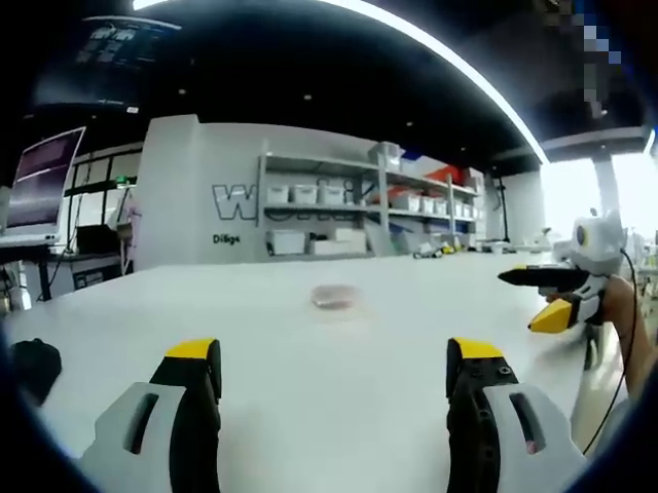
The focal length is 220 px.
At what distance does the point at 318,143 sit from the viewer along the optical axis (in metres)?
3.16

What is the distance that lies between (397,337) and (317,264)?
0.88 metres

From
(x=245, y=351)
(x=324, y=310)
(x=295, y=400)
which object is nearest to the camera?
(x=295, y=400)

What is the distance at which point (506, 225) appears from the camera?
1751 mm

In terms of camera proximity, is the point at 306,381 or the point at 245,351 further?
the point at 245,351

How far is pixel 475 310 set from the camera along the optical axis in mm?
286

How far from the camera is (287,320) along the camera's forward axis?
30.1 cm

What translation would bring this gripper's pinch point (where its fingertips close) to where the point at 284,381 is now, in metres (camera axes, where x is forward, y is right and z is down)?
(0.028, -0.038, 0.061)

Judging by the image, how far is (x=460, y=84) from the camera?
2.06 m

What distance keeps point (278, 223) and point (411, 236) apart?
1.90 meters

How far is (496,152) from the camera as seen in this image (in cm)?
366.8

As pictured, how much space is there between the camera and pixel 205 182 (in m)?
2.52

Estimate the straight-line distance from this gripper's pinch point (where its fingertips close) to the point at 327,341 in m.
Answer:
0.12

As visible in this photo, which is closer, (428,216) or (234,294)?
(234,294)

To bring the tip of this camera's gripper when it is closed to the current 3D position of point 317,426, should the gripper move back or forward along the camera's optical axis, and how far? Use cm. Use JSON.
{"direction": "back", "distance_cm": 2.3}

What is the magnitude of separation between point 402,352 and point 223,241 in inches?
114.07

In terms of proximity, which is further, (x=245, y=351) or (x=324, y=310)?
(x=324, y=310)

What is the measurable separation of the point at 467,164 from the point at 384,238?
12.960 ft

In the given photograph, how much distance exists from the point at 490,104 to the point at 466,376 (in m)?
4.04

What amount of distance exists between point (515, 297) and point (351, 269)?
2.059 feet

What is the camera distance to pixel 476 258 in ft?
3.43

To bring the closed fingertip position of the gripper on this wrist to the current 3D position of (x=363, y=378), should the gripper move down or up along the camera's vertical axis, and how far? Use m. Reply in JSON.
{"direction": "down", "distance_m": 0.060}

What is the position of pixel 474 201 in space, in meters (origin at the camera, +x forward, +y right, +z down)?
(4.104, 3.179, -0.999)

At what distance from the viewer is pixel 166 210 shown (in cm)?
214.1

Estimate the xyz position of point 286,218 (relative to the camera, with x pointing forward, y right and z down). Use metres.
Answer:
(3.008, -0.652, -0.393)

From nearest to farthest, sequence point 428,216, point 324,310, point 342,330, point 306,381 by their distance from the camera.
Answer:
point 306,381 < point 342,330 < point 324,310 < point 428,216

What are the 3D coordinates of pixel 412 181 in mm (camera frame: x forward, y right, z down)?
(3232, 1277, -1040)
